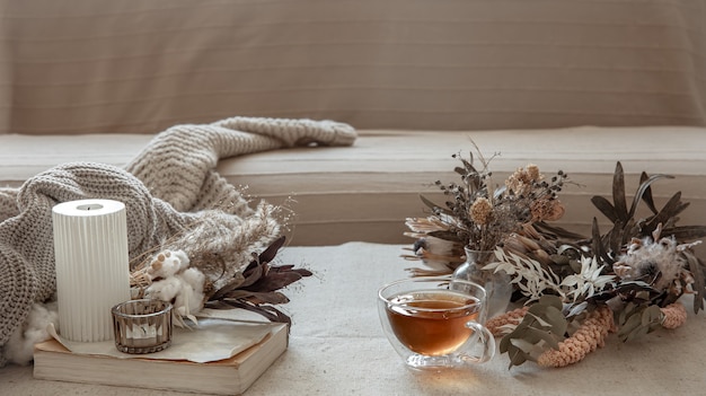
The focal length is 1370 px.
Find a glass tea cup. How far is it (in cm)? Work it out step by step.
Position in the image: (437, 322)
Opposite edges: (378, 298), (494, 345)
Apparent size = √((494 - 378)² + (345 - 298)²) = 125 px
Real size ≈ 13.0 cm
Distance from the camera = focal length · real size / apparent size = 1370 · 13.0 / 125 = 142.5 cm
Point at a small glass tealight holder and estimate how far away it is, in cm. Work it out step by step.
Position in the image: (142, 326)
Opposite edges: (113, 328), (170, 323)
Apparent size = √((170 - 113)² + (328 - 323)²) = 57 px
Real size ≈ 5.9 cm
Distance from the camera = focal length · real size / apparent size = 1370 · 5.9 / 57 = 141.8 cm
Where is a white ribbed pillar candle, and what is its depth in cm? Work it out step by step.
Position in the image: (90, 266)
Opposite edges: (87, 341), (93, 200)
Apparent size = √((93 - 87)² + (341 - 200)²) = 141 px
Real size ≈ 14.7 cm
Distance from the camera = focal length · real size / apparent size = 1370 · 14.7 / 141 = 142.8 cm
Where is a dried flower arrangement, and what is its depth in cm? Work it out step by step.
Position in the image: (219, 266)
Opposite edges: (131, 280), (305, 269)
Apparent size = √((305 - 131)² + (280 - 269)²) = 174 px
Real size ≈ 19.3 cm
Distance from the camera = focal length · real size / apparent size = 1370 · 19.3 / 174 = 152.0 cm
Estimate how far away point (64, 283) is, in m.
1.44
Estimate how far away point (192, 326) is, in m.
1.47
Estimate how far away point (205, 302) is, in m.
1.51
